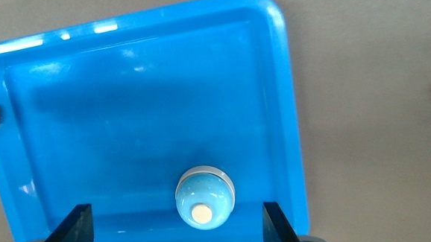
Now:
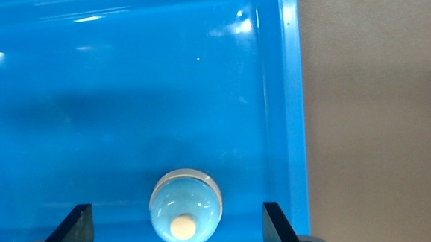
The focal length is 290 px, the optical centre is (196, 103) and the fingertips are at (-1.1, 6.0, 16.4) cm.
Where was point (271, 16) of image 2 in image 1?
[264, 36]
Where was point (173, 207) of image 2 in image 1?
[193, 197]
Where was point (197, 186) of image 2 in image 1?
[212, 180]
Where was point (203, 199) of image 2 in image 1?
[218, 191]
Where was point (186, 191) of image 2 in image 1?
[203, 185]
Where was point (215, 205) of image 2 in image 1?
[228, 195]
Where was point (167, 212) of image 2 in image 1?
[189, 201]
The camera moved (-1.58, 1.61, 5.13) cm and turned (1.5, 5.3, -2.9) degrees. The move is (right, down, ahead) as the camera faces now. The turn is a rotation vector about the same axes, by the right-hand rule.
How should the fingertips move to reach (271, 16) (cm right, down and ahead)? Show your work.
Same point in image 1: (264, 36)
Lens distortion: small
Without the rotation = (264, 36) rotated by (-1.5, -5.3, 2.9) degrees = (239, 48)
Disparity in x = 239 - 271 = -32 px
Pixels from centre = 239 - 196 = 43 px
Depth = (focal length · move right - pixels from centre · move ahead) / disparity = (290 · (-1.58) - 43 · 5.13) / (-32) = (-458.2 - 220.59) / (-32) = -678.79 / (-32) = 21.2 cm
Right of the camera = (x - centre x) · depth / focal length = (271 - 196) · 21.2 / 290 = 5.5 cm
Down from the camera = (y - centre y) · depth / focal length = (16 - 103) · 21.2 / 290 = -6.4 cm
Offset = (right, down, depth) - fingertips = (5.5, -6.4, 21.2) - (-1.1, 6.0, 16.4) = (6.6, -12.4, 4.8) cm
Between the fingers? no
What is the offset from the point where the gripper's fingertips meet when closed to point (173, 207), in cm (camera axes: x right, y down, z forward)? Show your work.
Same point in image 1: (193, 197)
Lens distortion: small
Without the rotation = (193, 197) rotated by (-1.5, -5.3, 2.9) degrees = (161, 205)
Disparity in x = 161 - 173 = -12 px
Pixels from centre = 161 - 196 = -35 px
Depth = (focal length · move right - pixels from centre · move ahead) / disparity = (290 · (-1.58) - (-35) · 5.13) / (-12) = (-458.2 - (-179.55)) / (-12) = -278.65 / (-12) = 23.2 cm
Right of the camera = (x - centre x) · depth / focal length = (173 - 196) · 23.2 / 290 = -1.8 cm
Down from the camera = (y - centre y) · depth / focal length = (207 - 103) · 23.2 / 290 = 8.3 cm
Offset = (right, down, depth) - fingertips = (-1.8, 8.3, 23.2) - (-1.1, 6.0, 16.4) = (-0.7, 2.3, 6.8) cm
Between the fingers? no
